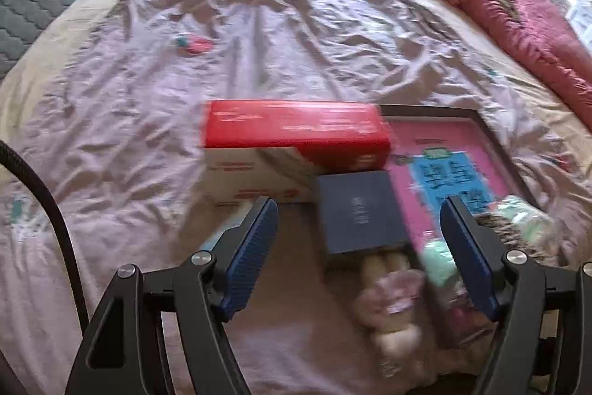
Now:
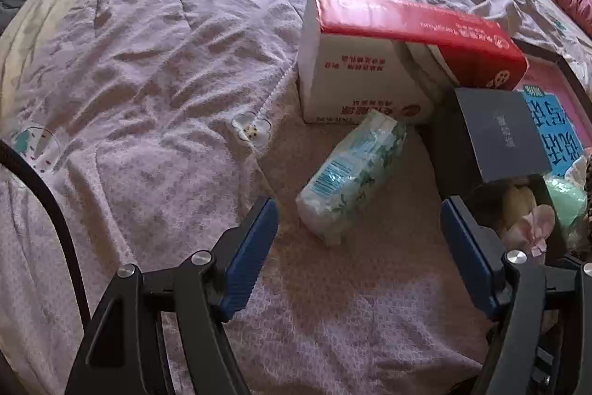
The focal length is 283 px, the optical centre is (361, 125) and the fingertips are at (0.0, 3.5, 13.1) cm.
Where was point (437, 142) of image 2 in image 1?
[317, 217]
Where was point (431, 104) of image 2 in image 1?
[306, 188]
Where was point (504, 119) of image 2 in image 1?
[361, 199]
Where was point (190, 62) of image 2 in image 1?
[132, 156]
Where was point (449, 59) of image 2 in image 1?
[308, 154]
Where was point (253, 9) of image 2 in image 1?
[180, 106]
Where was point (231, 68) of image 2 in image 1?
[161, 161]
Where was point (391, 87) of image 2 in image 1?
[266, 179]
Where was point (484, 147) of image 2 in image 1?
[335, 225]
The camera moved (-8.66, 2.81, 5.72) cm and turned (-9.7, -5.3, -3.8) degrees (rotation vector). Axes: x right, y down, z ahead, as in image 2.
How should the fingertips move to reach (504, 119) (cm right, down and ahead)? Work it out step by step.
Same point in image 1: (361, 199)
Lens distortion: too large to triangulate
Depth by eye ≈ 19.2 cm
Right of the camera ≈ 10.7 cm
Down from the camera ≈ -0.5 cm
Offset = (right, down, depth) - fingertips = (10.7, -0.5, 19.2) - (0.0, 3.5, 13.1) = (10.7, -4.0, 6.1) cm
Between the fingers? no
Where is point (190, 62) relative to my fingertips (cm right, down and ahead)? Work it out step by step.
Same point in image 1: (132, 156)
Lens distortion: too large to triangulate
Depth by eye ≈ 20.3 cm
Right of the camera ≈ -14.5 cm
Down from the camera ≈ -5.3 cm
Offset = (right, down, depth) - fingertips = (-14.5, -5.3, 20.3) - (0.0, 3.5, 13.1) = (-14.5, -8.8, 7.2) cm
Between the fingers? no
